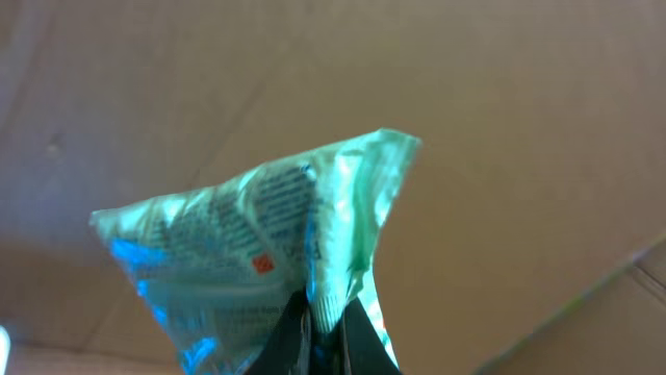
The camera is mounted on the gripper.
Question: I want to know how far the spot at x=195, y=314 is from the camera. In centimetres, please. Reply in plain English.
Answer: The z-distance from the camera to the spot at x=195, y=314 is 10.9 cm.

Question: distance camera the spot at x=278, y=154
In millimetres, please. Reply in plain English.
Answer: The camera is separated from the spot at x=278, y=154 by 297 mm.

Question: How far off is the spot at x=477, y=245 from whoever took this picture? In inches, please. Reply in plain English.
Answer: The spot at x=477, y=245 lies at roughly 17.3 in from the camera.

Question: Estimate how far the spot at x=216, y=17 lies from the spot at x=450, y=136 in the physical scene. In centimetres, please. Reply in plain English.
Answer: Taking depth into account, the spot at x=450, y=136 and the spot at x=216, y=17 are 23.4 cm apart.

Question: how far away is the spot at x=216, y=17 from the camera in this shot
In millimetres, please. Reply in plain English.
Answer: The spot at x=216, y=17 is at a depth of 231 mm.

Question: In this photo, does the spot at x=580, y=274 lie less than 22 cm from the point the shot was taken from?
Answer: No

